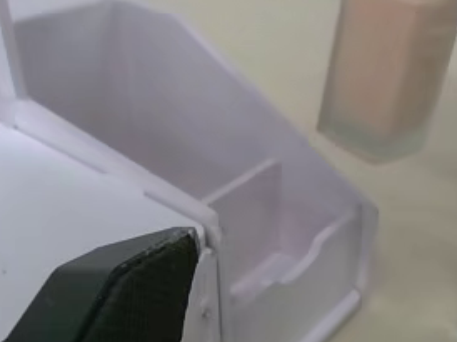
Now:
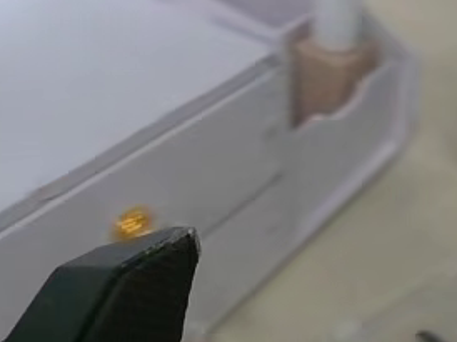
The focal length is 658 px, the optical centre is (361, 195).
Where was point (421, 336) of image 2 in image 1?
out of view
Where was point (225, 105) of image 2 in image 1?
hidden
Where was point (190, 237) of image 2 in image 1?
on the gripper
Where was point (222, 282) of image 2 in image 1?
out of view
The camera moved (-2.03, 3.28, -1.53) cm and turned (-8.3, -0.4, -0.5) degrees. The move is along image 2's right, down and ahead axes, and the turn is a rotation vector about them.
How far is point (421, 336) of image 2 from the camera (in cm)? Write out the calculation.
Match in image 1: out of view, so can't triangulate
Depth by eye ≈ 29.1 cm
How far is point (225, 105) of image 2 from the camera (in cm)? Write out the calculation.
Match in image 1: hidden, so can't triangulate
Depth by eye ≈ 22.7 cm
